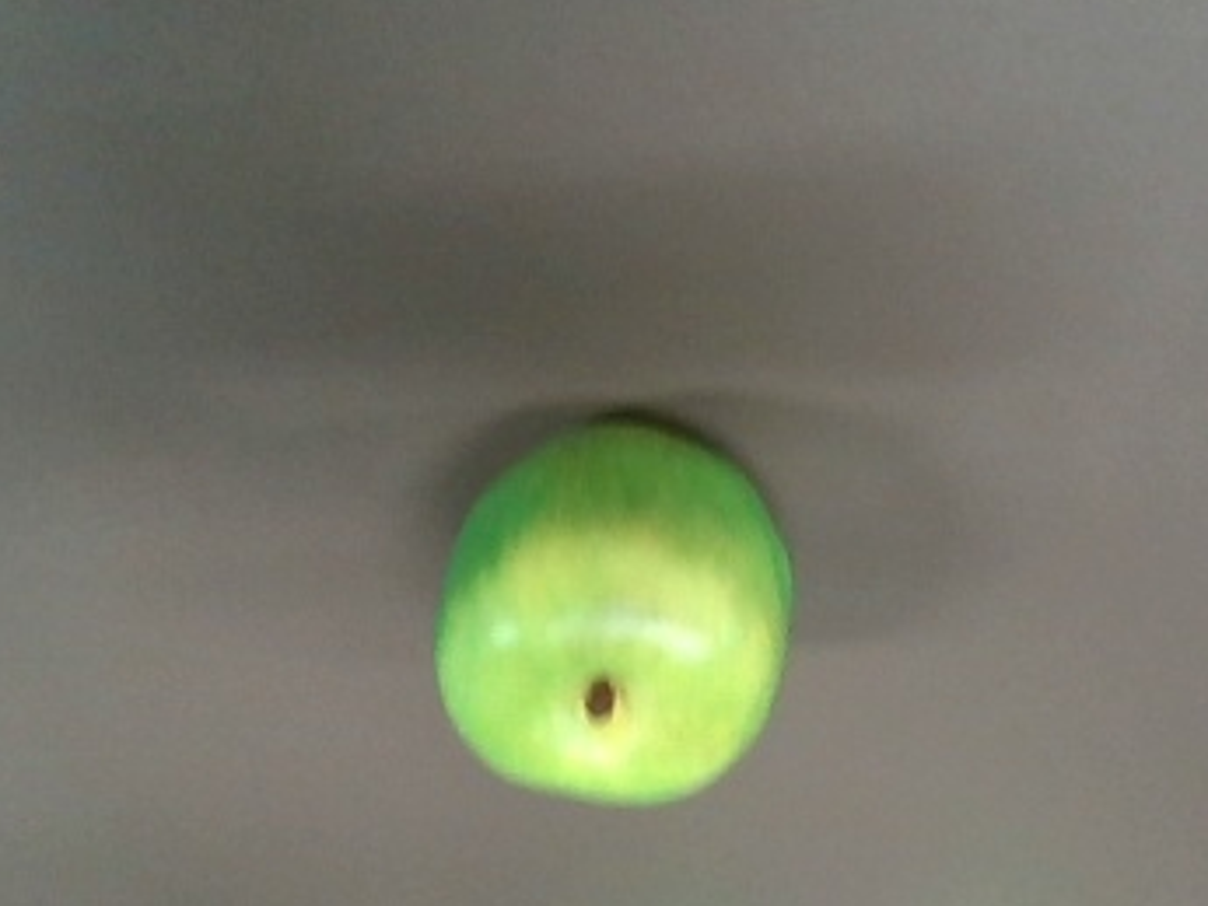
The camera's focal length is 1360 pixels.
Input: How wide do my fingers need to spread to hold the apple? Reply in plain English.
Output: For the apple, the width is 71 mm.
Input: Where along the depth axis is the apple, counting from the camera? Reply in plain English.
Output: In camera coordinates, the apple has a depth of 268 mm.
